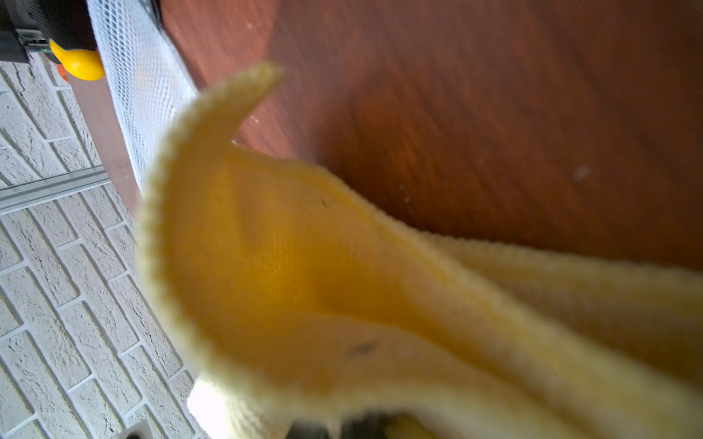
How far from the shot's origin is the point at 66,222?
0.587m

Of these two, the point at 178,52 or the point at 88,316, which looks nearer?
the point at 178,52

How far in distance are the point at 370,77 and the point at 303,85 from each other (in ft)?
0.067

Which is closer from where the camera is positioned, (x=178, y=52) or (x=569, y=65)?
(x=569, y=65)

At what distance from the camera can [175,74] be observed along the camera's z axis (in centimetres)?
11.0

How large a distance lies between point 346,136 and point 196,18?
0.246 ft

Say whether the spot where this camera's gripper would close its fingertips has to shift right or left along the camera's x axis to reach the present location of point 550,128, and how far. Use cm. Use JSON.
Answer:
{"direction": "right", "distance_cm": 2.6}

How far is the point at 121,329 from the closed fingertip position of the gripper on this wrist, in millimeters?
755

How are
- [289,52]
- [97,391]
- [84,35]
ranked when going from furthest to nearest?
[97,391] > [84,35] > [289,52]

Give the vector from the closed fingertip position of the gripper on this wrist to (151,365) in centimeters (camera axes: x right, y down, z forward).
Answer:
(-46.9, 29.0, 50.7)

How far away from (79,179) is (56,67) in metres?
0.315

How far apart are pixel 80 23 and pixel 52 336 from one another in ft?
2.303

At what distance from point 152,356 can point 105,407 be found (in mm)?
111

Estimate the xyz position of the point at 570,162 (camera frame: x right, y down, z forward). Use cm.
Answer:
(3.4, -0.7, 3.7)

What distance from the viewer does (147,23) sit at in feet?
0.351

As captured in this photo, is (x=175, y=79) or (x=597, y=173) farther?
(x=175, y=79)

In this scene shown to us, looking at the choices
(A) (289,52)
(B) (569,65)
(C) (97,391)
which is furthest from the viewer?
(C) (97,391)

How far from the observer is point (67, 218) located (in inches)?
23.18

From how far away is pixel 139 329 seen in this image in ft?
1.993

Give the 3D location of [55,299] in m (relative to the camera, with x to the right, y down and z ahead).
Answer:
(-0.635, 0.174, 0.545)

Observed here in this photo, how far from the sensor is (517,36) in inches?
1.41

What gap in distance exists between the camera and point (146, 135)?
0.175 meters

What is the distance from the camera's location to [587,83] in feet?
0.110

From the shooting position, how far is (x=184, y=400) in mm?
618

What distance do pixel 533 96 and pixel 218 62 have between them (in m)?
0.095

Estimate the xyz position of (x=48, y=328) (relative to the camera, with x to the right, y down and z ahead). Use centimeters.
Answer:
(-63.2, 22.7, 53.1)

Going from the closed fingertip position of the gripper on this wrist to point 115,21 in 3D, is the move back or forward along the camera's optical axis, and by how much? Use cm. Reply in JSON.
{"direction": "forward", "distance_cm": 3.0}
